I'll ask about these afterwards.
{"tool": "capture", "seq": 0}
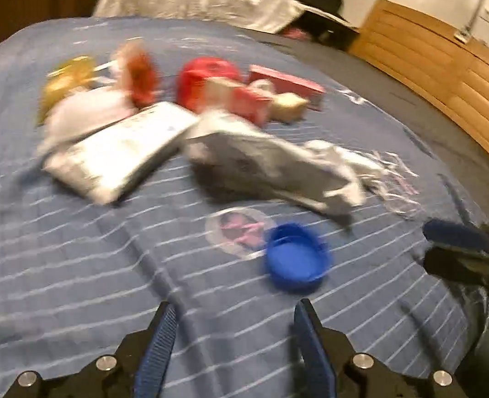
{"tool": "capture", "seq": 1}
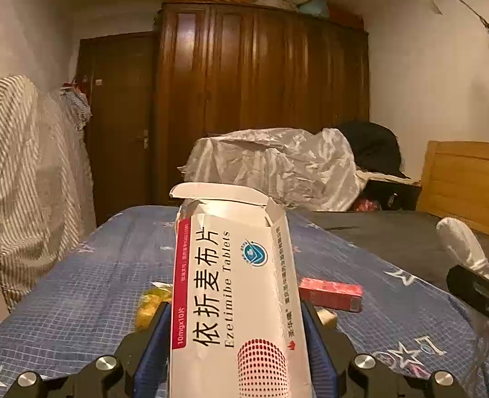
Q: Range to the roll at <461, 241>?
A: I'd estimate 15.0 cm.
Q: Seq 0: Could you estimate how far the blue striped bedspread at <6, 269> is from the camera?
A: Close to 10.6 cm.
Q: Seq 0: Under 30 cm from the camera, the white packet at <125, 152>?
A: Yes.
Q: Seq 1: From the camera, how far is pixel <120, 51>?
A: Estimated at 233.6 cm.
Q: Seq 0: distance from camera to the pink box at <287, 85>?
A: Roughly 42.5 cm.
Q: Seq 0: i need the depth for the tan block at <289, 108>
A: It's about 33.2 cm away.
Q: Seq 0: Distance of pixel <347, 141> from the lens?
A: Approximately 36.3 cm.
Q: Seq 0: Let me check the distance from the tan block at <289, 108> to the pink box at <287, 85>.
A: Around 11.8 cm, point to point.
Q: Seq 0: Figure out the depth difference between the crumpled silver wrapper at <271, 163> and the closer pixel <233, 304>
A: By about 6.6 cm.
